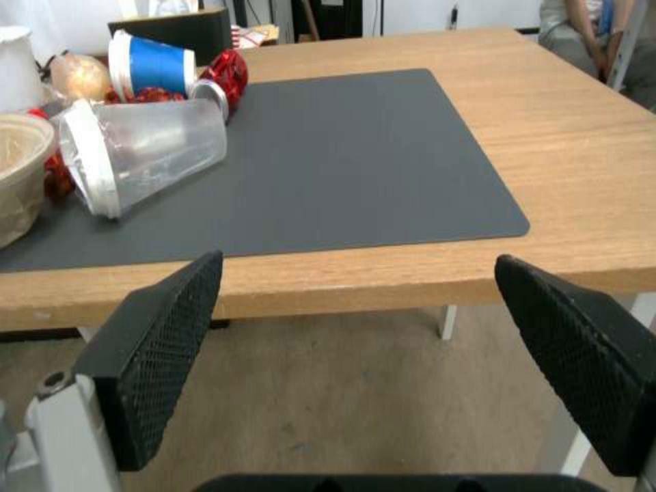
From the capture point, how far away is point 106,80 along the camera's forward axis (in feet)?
1.815

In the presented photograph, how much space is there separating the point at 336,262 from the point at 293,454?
2.551 feet

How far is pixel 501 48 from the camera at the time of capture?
0.620 meters

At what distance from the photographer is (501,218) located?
0.914 ft

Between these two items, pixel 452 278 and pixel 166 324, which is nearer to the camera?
pixel 166 324

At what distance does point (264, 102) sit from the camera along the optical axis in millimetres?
522

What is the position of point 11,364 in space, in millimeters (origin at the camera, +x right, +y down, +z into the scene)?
(-1105, 305, 1142)

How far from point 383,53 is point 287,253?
1.685 feet

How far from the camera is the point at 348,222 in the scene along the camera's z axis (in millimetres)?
295

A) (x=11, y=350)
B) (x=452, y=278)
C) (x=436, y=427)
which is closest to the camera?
(x=452, y=278)

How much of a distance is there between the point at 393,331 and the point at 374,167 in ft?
2.852

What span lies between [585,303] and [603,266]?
0.192 meters

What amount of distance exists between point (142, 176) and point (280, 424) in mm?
782

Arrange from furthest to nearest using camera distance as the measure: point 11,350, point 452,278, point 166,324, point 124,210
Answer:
point 11,350, point 124,210, point 452,278, point 166,324

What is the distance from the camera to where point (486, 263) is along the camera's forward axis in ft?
0.805

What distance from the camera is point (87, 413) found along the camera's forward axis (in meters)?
0.058

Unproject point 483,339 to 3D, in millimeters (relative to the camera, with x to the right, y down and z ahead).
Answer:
(521, 234, 1120)

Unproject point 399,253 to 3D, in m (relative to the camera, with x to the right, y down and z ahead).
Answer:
(0.055, 0.004, 0.263)

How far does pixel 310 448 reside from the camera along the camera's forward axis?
0.918 metres

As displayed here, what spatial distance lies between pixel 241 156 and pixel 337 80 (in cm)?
24.3

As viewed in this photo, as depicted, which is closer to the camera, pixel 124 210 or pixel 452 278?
pixel 452 278

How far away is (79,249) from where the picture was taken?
30.4 cm

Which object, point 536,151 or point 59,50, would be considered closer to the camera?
point 536,151
